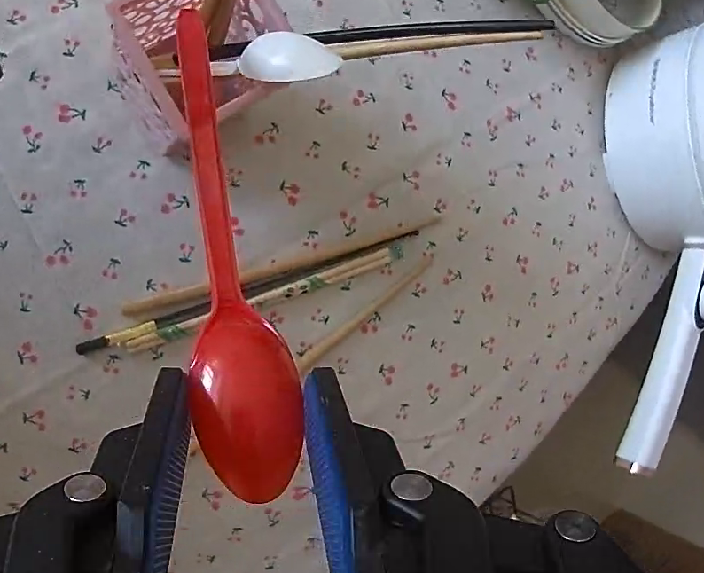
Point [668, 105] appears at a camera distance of 39.8cm.
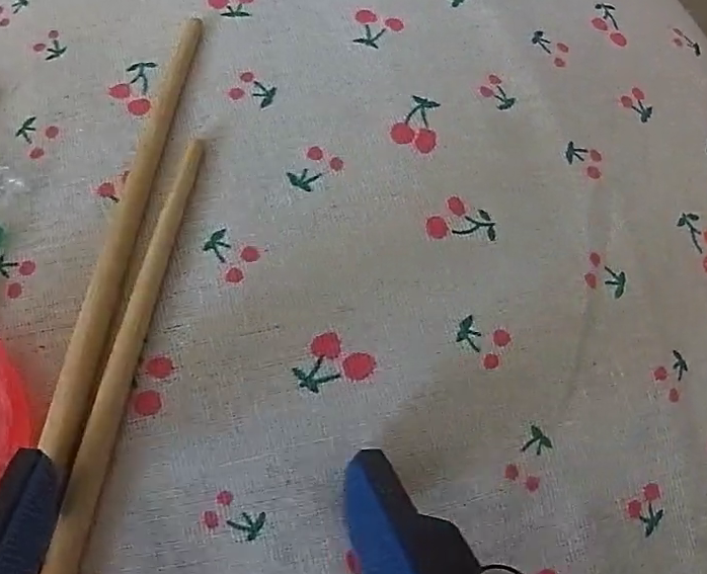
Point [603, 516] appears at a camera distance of 12.9cm.
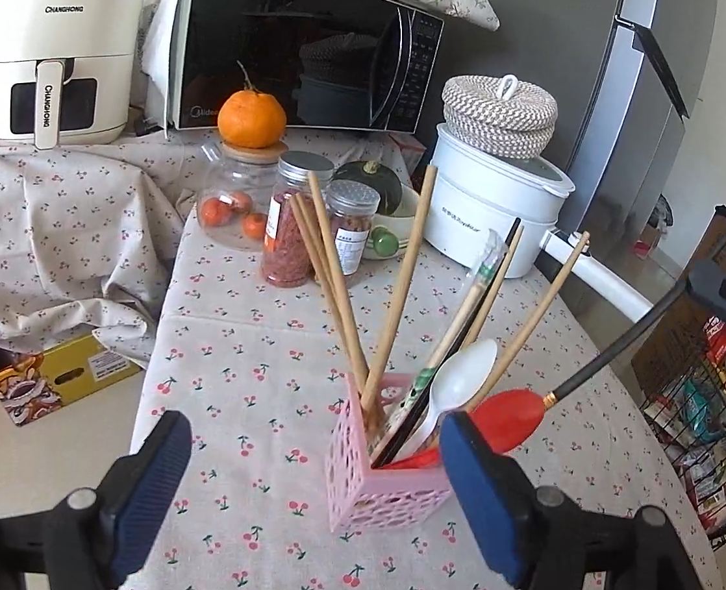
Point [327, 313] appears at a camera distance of 43.8cm.
